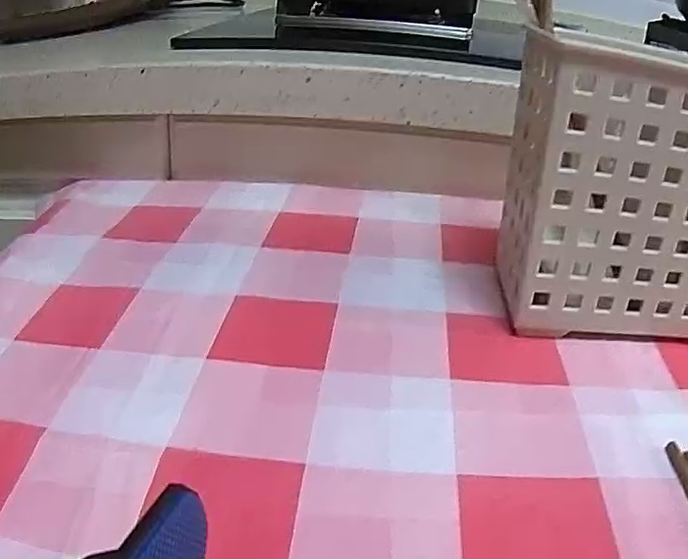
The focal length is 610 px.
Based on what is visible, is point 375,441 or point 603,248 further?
point 603,248

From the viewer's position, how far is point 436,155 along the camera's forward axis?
441mm

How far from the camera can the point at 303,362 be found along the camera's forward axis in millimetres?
273

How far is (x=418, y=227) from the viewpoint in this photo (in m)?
0.405

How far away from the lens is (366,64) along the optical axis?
0.423m

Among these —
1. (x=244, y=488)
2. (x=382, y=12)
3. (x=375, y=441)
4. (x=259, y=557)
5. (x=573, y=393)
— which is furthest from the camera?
(x=382, y=12)

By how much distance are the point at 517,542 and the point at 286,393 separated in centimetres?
11.5

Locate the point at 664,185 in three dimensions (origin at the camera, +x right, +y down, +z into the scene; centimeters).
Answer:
(14.3, -4.5, 24.5)

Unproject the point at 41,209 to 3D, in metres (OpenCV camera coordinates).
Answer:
(-0.283, -0.067, 0.511)

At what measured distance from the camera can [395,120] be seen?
418 millimetres

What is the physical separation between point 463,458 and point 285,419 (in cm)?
7.3

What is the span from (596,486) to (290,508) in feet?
0.375

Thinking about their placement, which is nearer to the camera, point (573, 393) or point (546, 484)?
point (546, 484)

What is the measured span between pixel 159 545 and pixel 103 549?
0.345ft

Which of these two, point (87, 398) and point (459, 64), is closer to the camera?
point (87, 398)

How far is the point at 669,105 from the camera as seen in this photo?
226mm

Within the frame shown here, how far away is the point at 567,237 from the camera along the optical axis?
264 mm

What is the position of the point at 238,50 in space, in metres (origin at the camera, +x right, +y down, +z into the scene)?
(-0.093, -0.189, 0.475)

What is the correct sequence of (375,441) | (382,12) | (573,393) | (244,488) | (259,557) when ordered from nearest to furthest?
(259,557) < (244,488) < (375,441) < (573,393) < (382,12)

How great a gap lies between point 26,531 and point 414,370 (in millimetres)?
178

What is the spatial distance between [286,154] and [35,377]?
0.263m

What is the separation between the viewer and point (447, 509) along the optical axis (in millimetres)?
199

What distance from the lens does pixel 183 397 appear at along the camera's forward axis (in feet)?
0.822
